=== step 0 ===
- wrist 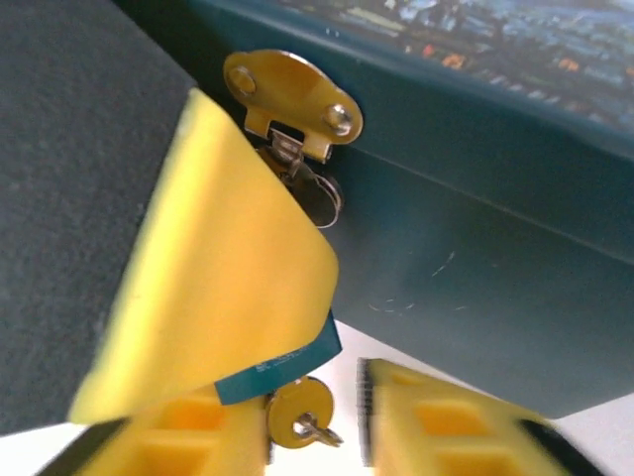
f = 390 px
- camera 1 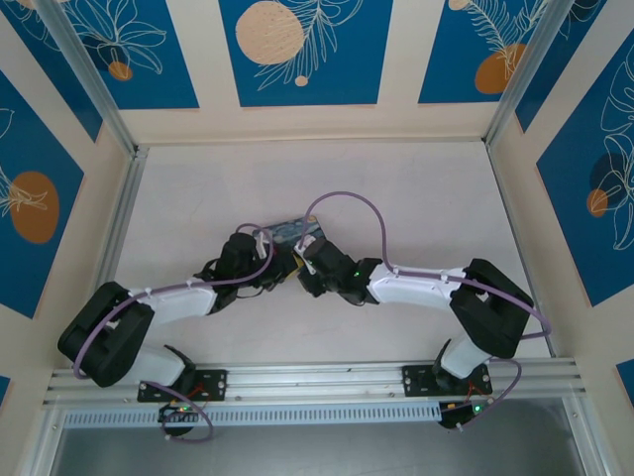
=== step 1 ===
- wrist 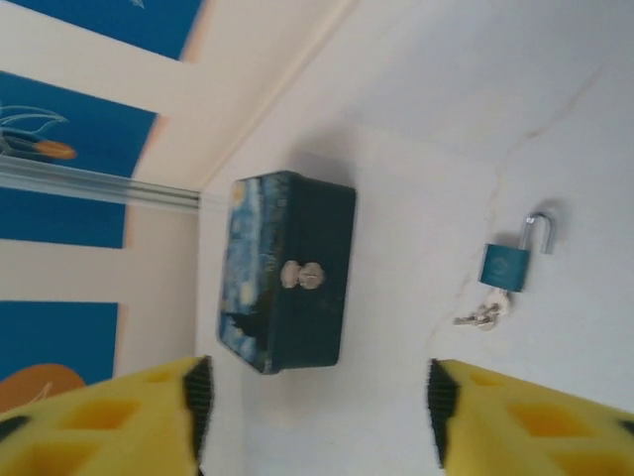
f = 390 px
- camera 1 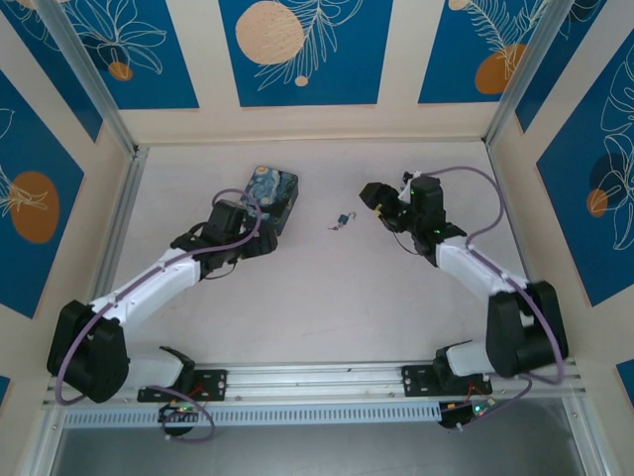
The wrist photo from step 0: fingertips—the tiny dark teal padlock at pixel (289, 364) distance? 2.7 cm.
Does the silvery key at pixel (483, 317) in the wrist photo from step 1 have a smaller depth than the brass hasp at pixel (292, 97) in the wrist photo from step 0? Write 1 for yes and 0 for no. 0
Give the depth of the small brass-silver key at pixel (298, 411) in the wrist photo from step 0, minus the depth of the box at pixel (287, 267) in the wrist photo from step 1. -24.9 cm.
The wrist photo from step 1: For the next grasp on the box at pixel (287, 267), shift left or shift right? Left.
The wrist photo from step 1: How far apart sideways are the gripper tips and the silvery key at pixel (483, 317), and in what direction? Right: 10.3 cm.
